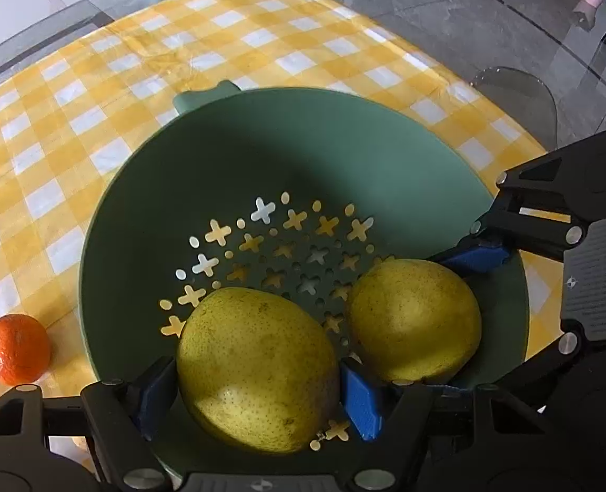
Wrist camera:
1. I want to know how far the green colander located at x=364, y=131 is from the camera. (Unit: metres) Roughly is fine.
approximately 0.21 metres
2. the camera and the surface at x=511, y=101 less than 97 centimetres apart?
yep
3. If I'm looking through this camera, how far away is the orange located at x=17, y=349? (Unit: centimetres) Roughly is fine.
approximately 17 centimetres
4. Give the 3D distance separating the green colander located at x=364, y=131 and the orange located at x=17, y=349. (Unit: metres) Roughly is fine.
approximately 0.23 metres
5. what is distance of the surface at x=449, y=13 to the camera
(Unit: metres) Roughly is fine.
approximately 1.28 metres
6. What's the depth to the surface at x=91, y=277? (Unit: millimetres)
approximately 149 millimetres
